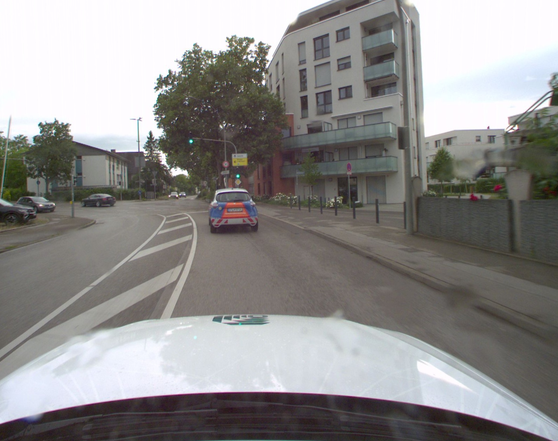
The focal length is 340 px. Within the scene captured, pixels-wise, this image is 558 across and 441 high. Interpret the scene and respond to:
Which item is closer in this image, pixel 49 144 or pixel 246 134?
pixel 246 134

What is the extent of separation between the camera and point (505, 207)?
7471 millimetres

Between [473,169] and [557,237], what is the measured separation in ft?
9.52

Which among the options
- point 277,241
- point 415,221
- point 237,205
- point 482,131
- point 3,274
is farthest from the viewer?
point 482,131

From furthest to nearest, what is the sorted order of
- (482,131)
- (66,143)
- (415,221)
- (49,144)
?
(482,131), (66,143), (49,144), (415,221)

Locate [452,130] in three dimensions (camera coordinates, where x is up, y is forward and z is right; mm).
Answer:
(16764, 66877, 31873)

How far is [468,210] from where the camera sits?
8.46 metres

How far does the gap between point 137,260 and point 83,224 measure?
1136cm

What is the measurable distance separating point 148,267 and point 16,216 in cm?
1459

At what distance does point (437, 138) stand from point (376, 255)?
7188 centimetres

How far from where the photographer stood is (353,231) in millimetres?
10767

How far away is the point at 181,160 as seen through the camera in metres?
57.2

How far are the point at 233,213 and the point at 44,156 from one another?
160 ft

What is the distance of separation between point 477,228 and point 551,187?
1632mm

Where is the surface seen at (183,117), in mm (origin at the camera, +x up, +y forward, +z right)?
(9580, 30525, -9183)

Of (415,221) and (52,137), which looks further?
(52,137)

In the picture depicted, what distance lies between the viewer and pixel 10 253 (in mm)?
9199

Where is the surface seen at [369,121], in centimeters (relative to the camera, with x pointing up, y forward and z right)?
(924, 3252, 831)

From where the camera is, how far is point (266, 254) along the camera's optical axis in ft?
25.9

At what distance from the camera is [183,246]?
9063 millimetres

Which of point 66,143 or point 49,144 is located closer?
point 49,144

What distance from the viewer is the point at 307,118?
35.4 m

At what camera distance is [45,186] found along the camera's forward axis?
5197 centimetres
